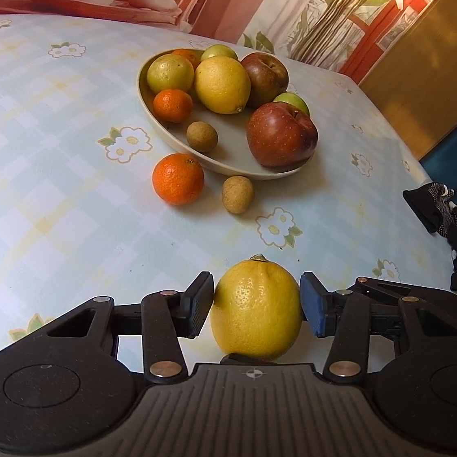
If the black glove at column 444, row 217 is struck on the side facing away from the small brown fruit at column 238, row 194, which way does it get knocked from the camera's view, right or left? Answer: Left
If the camera faces along -z, as in OpenGL, which would have the larger z coordinate, the black glove at column 444, row 217 or the small brown fruit at column 238, row 194? Answer: The small brown fruit
Suppose the small brown fruit at column 238, row 194 is pushed on its left side, camera view. Does it slide toward the black glove at column 444, row 217? Answer: Yes
If the arm was aimed at the big yellow lemon at column 257, row 323 but stopped at the loose tangerine at column 179, row 179, on which side of its target did it miss, left or right? Answer: Left
A tight bounding box around the big yellow lemon at column 257, row 323 must grow to also include the loose tangerine at column 179, row 179. Which side edge has to be pushed outward, the right or left one? Answer: Left
If your eyes travel down the frame, which of the big yellow lemon at column 257, row 323 or the black glove at column 444, row 217 is the final one they meet? Answer: The big yellow lemon
